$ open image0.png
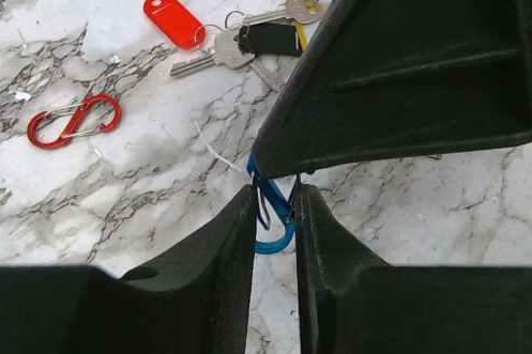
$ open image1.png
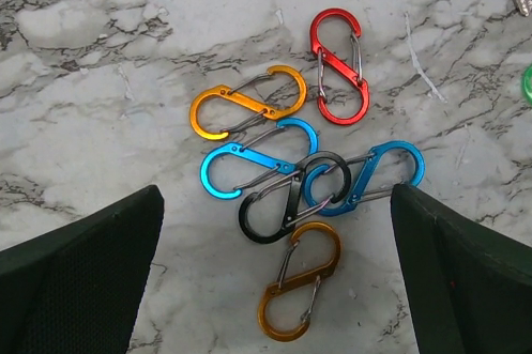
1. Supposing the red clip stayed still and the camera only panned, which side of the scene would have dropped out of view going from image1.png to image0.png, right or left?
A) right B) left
B) left
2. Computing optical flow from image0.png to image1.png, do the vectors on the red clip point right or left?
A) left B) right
B) right
